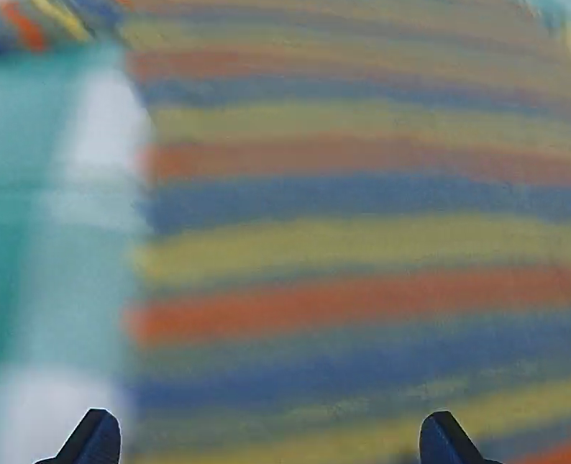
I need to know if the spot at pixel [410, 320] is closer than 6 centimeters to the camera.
no

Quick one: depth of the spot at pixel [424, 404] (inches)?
5.1 inches

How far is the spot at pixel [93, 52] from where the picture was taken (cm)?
22.5 centimeters

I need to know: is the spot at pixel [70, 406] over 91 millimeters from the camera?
yes

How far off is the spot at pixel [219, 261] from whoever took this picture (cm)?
15.4 centimeters

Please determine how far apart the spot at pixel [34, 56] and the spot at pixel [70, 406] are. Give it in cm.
20.7 centimeters

